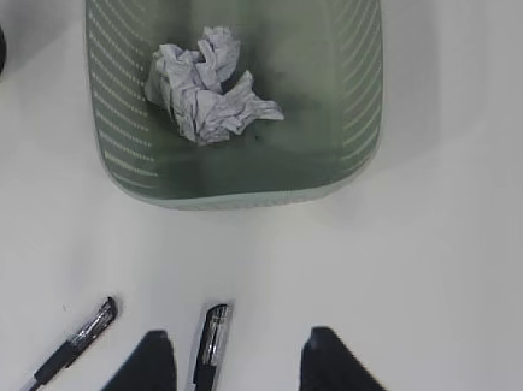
<question>Is the gripper to the left of the green basket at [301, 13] in the image?</question>
<answer>yes</answer>
<question>How much does the wrist need to advance for the fingertips to be even with the green basket?</question>
<answer>0.319 m</answer>
<question>which way in the cam pic up or down so the jaws face the green basket</question>
<answer>up</answer>
